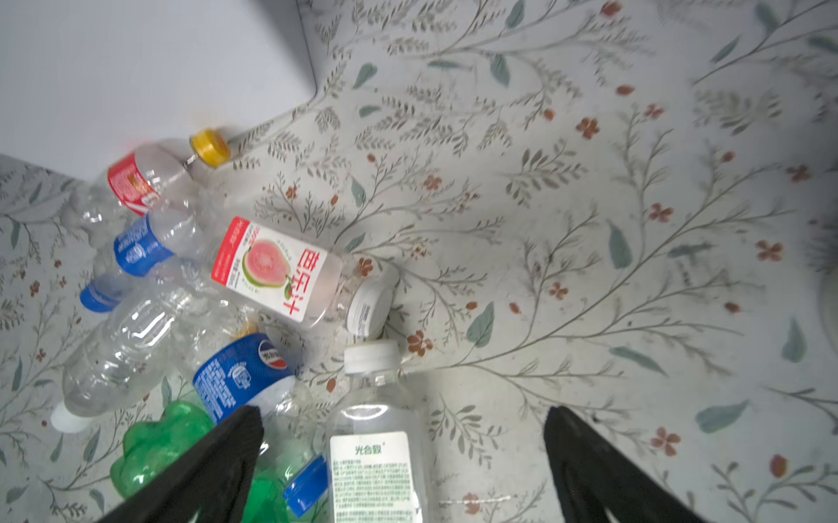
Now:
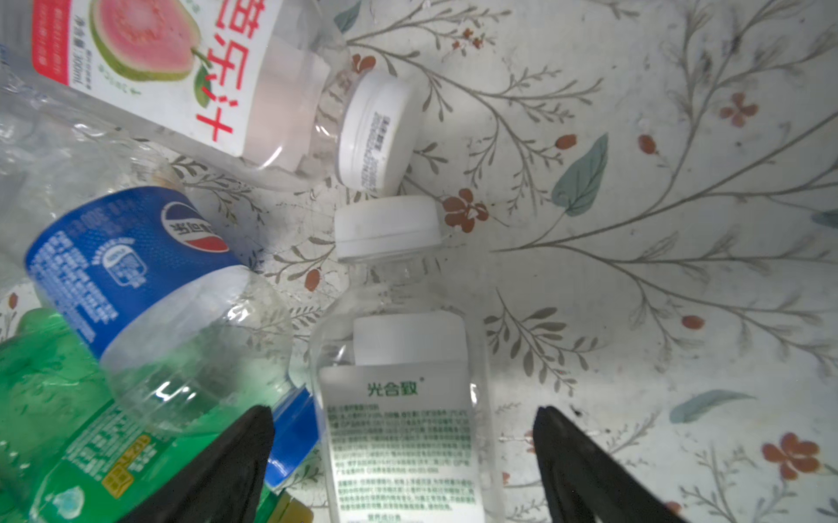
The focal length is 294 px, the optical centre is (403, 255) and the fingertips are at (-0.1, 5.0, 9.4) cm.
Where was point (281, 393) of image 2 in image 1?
[307, 457]
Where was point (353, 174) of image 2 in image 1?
[354, 329]
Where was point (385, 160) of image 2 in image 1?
[368, 324]
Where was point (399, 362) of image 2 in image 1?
[372, 433]
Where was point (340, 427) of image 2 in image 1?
[339, 475]
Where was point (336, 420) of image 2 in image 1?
[337, 470]
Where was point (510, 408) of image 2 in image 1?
[452, 478]
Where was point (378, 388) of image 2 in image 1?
[361, 449]
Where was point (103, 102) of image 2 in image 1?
[240, 294]
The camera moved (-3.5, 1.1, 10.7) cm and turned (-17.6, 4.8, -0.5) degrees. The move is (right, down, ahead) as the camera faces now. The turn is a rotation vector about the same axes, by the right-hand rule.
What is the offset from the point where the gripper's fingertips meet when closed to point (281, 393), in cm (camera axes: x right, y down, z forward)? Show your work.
Same point in image 1: (307, 457)
Lens distortion: small, but non-square pixels can throw off triangulation
Estimated depth ≈ 12.4 cm
Right of the camera ≈ -5.2 cm
Down from the camera ≈ 5.5 cm
Offset = (right, down, depth) - fingertips = (-5.2, 5.5, 12.4) - (-0.1, 5.0, 9.4) = (-5.1, 0.5, 3.0) cm
If I closed now, would that point be between the fingertips? no
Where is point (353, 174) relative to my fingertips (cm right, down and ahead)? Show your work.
Same point in image 1: (354, 329)
Lens distortion: small, but non-square pixels can throw off triangulation
Estimated depth ≈ 10.2 cm
Right of the camera ≈ -1.7 cm
Down from the camera ≈ -2.6 cm
Offset = (right, down, depth) - fingertips = (-1.7, -2.6, 10.2) - (-0.1, 5.0, 9.4) = (-1.6, -7.6, 0.8) cm
If I closed now, would that point be between the fingertips? no
